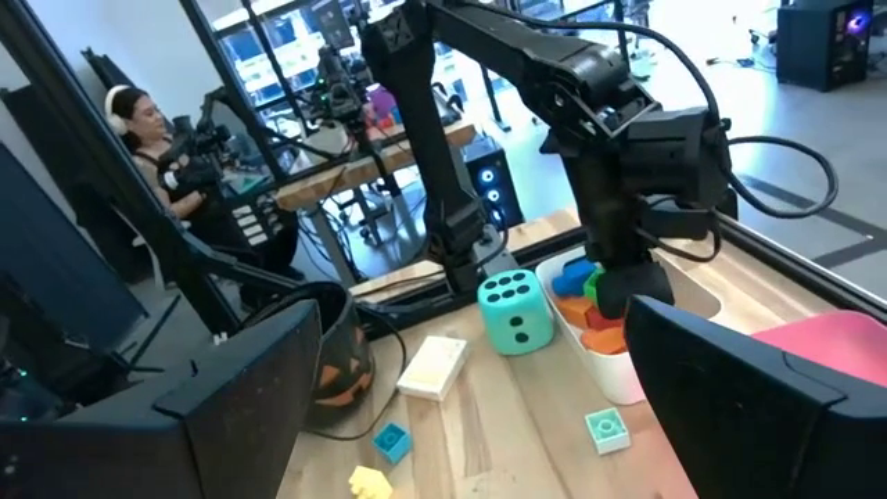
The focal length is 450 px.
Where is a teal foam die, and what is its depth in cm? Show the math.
Position in the image: (516, 313)
Endpoints: (502, 274), (529, 353)
Span in the image = √((529 − 502)² + (353 − 274)²) = 83 px
Actual span ≈ 10.5 cm
Distance = focal length × actual span ÷ span in the image = 450 × 10.5 ÷ 83 = 56.9 cm
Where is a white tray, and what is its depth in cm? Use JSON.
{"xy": [611, 368], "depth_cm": 44.1}
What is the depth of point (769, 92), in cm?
321.2
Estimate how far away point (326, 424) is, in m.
0.559
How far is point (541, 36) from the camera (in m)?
0.403
